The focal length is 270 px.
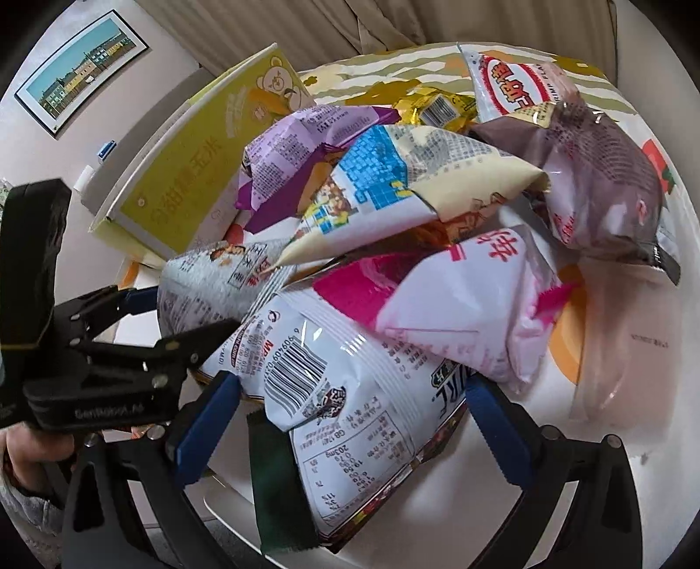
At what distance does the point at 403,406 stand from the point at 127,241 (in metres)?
0.271

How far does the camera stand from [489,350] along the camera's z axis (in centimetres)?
7.3

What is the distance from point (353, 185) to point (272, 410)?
95 mm

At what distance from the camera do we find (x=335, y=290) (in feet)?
0.314

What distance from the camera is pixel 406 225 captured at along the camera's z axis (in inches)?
3.96

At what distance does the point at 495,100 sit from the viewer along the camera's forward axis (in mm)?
124

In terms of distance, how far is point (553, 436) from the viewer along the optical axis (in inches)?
2.22

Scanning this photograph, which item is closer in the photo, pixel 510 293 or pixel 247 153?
pixel 510 293

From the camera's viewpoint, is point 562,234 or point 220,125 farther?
point 220,125

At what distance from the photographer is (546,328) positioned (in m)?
0.076

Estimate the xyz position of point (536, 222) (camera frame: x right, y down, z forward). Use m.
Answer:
(0.123, -0.050, 0.141)

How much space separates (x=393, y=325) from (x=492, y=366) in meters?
0.035

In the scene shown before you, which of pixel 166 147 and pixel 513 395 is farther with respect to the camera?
pixel 166 147

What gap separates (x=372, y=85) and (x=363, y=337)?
948 mm

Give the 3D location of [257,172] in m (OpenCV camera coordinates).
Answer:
(-0.062, -0.085, 0.158)

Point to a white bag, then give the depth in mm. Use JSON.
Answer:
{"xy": [350, 385], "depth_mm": 85}

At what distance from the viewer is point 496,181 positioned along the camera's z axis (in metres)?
0.086

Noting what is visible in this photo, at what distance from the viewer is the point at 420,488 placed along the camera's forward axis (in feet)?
0.359
